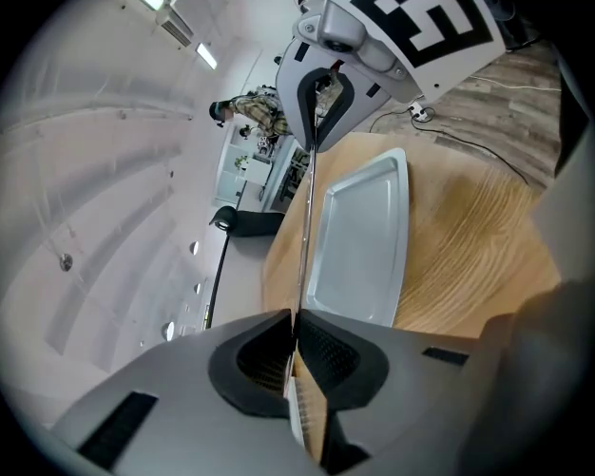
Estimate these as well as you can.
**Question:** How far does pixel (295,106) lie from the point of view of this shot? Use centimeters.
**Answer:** Around 10.2 cm.

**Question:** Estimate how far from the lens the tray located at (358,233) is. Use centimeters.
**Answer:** 24.0 cm, roughly.

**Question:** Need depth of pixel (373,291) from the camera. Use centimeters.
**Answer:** Depth: 18.7 cm.

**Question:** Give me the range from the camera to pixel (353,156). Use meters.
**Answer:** Its depth is about 0.295 m.

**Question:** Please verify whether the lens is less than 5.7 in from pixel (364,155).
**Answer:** No.

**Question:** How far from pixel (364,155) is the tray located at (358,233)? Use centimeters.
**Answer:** Somewhere around 16.9 cm.

